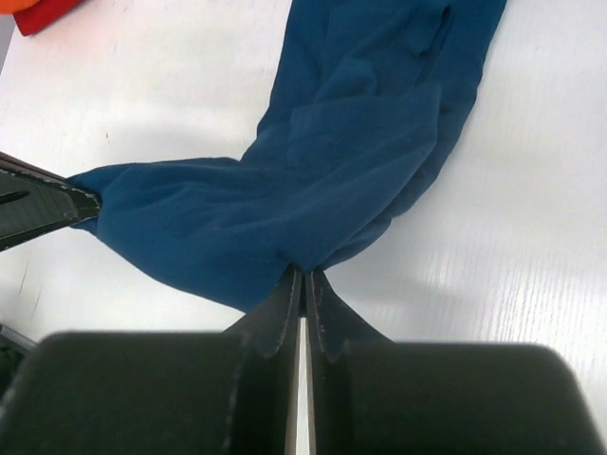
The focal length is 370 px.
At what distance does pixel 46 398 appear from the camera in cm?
3.1

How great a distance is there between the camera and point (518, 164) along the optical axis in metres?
0.276

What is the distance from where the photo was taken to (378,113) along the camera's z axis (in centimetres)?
29.4

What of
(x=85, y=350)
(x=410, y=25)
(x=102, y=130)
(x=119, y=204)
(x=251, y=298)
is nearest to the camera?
(x=85, y=350)

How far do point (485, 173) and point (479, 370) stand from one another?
286 mm

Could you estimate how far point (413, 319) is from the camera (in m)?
0.286

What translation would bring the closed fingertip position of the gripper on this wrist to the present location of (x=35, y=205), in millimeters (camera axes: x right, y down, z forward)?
(-143, -32, 47)

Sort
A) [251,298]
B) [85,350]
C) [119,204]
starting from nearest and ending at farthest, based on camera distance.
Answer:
[85,350]
[251,298]
[119,204]

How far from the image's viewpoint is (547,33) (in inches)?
11.20

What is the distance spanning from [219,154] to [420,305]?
0.809 feet

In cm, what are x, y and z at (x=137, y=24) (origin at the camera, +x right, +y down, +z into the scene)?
(-21.9, -27.3, 47.9)

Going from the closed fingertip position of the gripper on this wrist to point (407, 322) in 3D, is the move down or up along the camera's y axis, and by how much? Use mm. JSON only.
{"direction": "down", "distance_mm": 53}

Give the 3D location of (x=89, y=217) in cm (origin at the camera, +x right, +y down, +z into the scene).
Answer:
(-12.3, -0.9, 21.0)

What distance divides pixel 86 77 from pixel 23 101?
140 millimetres

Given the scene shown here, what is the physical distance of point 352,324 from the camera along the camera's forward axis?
86 millimetres

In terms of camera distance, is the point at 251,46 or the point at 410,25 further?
the point at 251,46

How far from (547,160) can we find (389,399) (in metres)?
0.302

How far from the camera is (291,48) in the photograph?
0.358 m

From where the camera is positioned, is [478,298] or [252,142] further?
[252,142]

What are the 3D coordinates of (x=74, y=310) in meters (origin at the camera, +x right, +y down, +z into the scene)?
(-0.273, 0.092, 0.436)

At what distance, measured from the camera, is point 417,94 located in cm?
28.6

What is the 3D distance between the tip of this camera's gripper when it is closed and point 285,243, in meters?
0.015

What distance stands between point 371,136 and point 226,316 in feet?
0.684

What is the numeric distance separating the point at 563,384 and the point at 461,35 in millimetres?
327

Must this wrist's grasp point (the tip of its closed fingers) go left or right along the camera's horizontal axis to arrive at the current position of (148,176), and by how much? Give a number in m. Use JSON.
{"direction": "left", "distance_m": 0.084}

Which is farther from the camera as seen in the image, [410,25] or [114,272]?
[114,272]

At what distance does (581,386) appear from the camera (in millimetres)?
239
